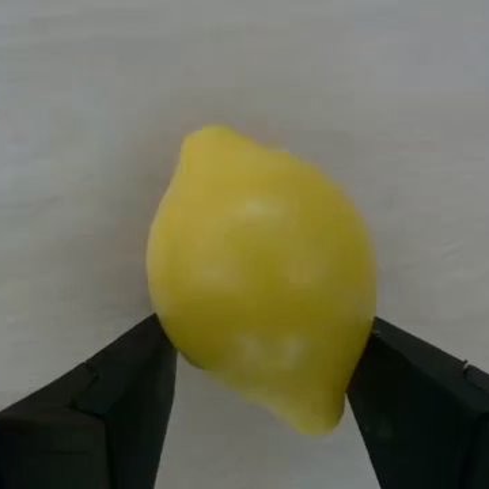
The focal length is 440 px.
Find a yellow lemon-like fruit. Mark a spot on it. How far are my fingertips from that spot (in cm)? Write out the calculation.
Where the fingertips would meet: pixel (247, 325), depth ≈ 11.0 cm
Yellow lemon-like fruit: pixel (261, 260), depth ≈ 8.4 cm
Forward = object depth - fingertip depth = 8.4 - 11.0 = -2.6 cm
Right of the fingertips ≈ 0.0 cm
Down from the fingertips ≈ -1.7 cm
Total distance = √(forward² + right² + down²) = √((-2.6)² + 0.0² + (-1.7)²) = 3.1 cm
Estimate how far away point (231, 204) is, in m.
0.09
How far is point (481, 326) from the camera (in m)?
0.12
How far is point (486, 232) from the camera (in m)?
0.12
